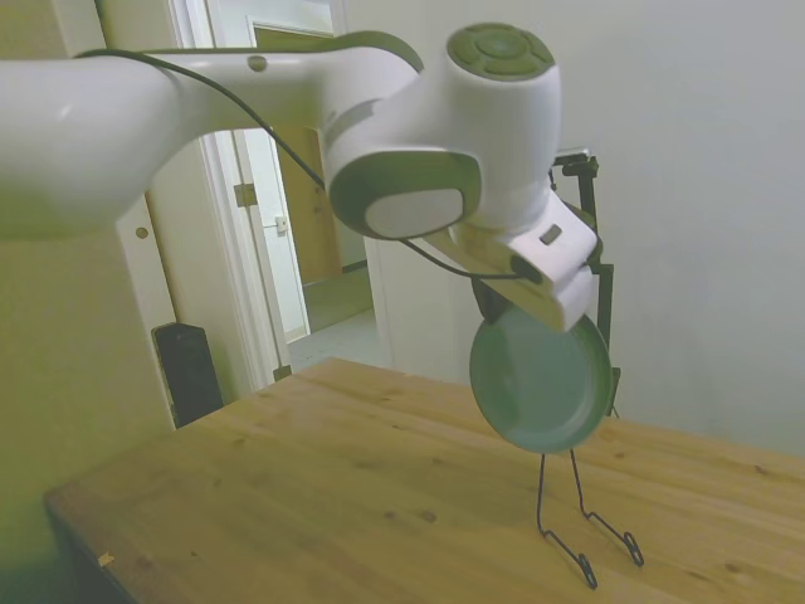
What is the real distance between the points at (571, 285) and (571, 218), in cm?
5.7
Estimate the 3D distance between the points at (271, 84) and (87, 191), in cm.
16.0
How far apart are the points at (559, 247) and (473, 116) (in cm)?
14.5
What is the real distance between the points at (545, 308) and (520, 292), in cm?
2.9
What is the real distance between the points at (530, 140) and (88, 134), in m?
0.274
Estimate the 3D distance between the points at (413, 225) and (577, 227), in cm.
15.0
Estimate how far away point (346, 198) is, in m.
0.346
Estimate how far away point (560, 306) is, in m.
0.433
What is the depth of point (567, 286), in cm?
42.6
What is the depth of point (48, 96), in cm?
28.6
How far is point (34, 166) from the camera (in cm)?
28.1
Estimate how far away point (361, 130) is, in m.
0.338
